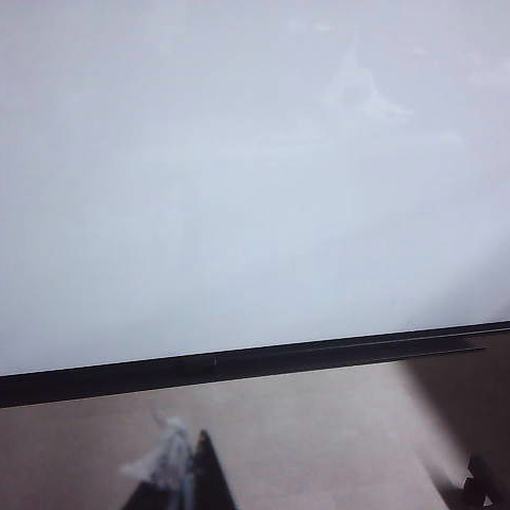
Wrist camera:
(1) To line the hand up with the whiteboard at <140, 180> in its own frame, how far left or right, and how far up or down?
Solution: Left 0.069 meters, down 0.052 meters.
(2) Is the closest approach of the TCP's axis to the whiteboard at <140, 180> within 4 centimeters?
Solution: No.
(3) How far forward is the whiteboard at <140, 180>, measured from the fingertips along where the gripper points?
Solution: 0.296 meters.
